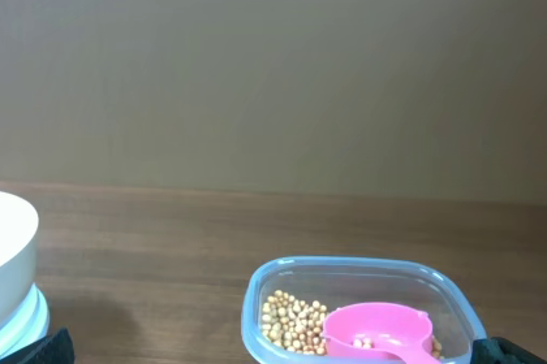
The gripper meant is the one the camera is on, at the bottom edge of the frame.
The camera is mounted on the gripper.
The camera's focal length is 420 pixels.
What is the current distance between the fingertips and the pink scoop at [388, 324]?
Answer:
23.4 centimeters
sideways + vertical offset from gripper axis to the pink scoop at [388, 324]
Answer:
right by 7.9 centimeters, down by 13.8 centimeters
